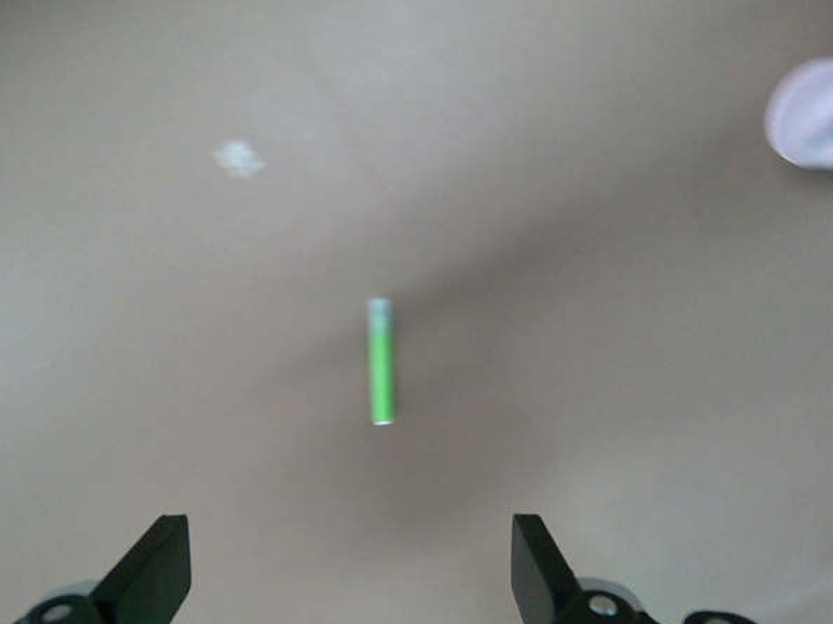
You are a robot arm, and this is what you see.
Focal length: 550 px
- the green pen horizontal offset from tool tip: 0.4 centimeters to the right
- the small pale scrap at 236,155 lateral displacement from the gripper axis: 12.2 centimeters to the left
- remaining TCP advance to the green pen: 35.5 centimeters
- fingertips to the small pale scrap at 236,155 along approach axis: 32.9 centimeters
- the green pen up/down from approach axis (gripper frame): 3.0 centimeters up
